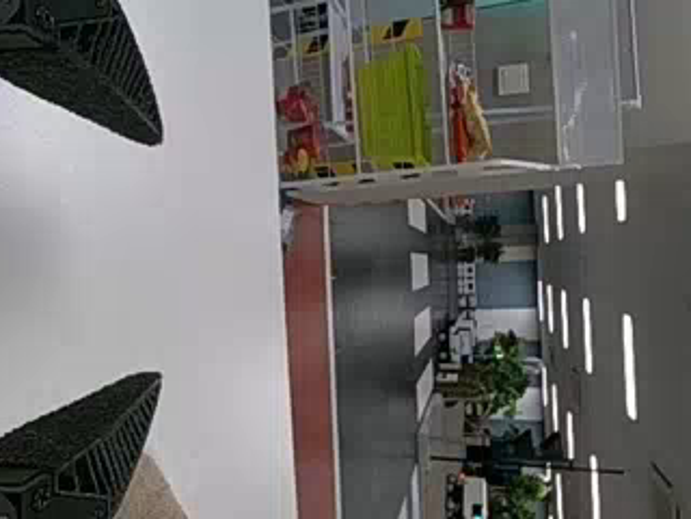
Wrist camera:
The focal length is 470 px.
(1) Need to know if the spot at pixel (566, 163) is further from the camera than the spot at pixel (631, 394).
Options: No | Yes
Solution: No
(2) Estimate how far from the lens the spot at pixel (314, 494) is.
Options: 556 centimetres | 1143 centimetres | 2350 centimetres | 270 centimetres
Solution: 270 centimetres
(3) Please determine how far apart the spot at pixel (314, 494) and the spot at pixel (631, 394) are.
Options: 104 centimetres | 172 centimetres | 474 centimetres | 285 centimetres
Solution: 474 centimetres
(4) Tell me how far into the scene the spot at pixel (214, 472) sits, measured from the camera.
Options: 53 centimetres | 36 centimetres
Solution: 36 centimetres
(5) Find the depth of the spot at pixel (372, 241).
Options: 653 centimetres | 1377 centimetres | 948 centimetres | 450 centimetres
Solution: 450 centimetres
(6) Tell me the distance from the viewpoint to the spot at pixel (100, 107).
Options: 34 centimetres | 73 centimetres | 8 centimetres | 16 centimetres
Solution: 16 centimetres
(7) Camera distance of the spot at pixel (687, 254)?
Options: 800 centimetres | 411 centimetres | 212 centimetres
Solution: 411 centimetres
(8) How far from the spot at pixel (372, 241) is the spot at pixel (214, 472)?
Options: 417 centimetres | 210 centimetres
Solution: 417 centimetres
